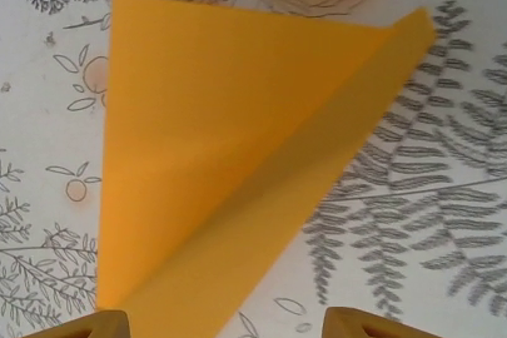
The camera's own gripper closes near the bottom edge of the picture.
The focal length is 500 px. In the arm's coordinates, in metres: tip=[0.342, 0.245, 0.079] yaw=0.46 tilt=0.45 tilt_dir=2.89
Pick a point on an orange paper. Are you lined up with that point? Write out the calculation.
Orange paper: at (240, 113)
Where the gripper would land: (297, 235)
Gap right in the picture ≈ -0.017 m
Gap up in the picture ≈ 0.036 m
Picture right, in the arm's axes = (cos(yaw), sin(yaw)) = (cos(0.46), sin(0.46)) = (0.896, 0.444)
Picture up, in the arm's axes = (-sin(yaw), cos(yaw)) = (-0.444, 0.896)
Move = gap right * picture right + gap up * picture up = -0.017 * (0.896, 0.444) + 0.036 * (-0.444, 0.896) = (-0.031, 0.025) m
Goal = tip + move = (0.342, 0.245) + (-0.031, 0.025) = (0.311, 0.270) m
Distance to move = sqrt((-0.031)^2 + 0.025^2) = 0.040 m
Lined up (within 0.02 m)? 0.040 >= 0.02, so no
